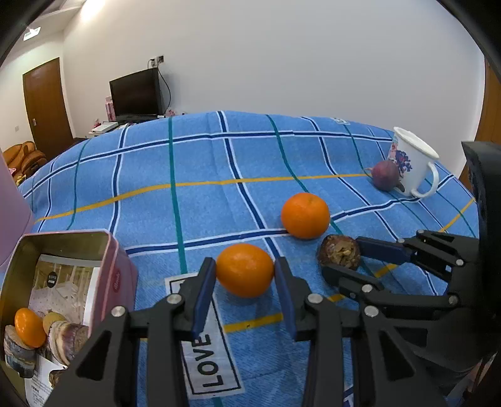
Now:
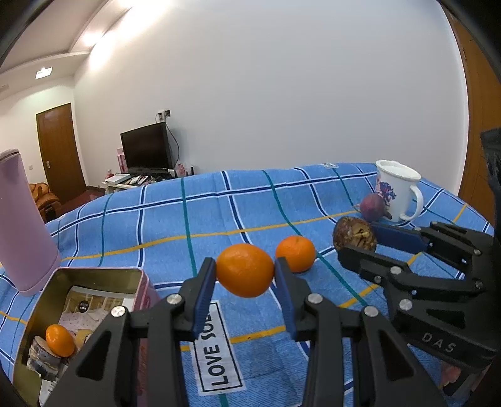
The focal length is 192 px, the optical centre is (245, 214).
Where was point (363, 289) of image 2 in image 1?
[378, 268]
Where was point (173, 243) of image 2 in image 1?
[153, 194]
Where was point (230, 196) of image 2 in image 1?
[226, 139]
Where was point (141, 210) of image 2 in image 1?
[119, 155]
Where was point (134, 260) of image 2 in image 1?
[108, 217]
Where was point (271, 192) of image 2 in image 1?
[275, 139]
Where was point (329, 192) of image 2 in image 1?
[339, 149]
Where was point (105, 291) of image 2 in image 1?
[73, 258]
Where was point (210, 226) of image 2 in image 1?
[200, 173]
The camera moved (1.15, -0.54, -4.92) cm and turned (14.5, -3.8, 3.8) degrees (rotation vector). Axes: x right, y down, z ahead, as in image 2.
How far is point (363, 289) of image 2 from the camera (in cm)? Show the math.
Same point in image 1: (378, 268)
Lens distortion: too large to triangulate
Estimated depth: about 16.8 cm
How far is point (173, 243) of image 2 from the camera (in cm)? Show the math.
Same point in image 1: (153, 194)
Lens distortion: too large to triangulate
Estimated depth: about 25.0 cm
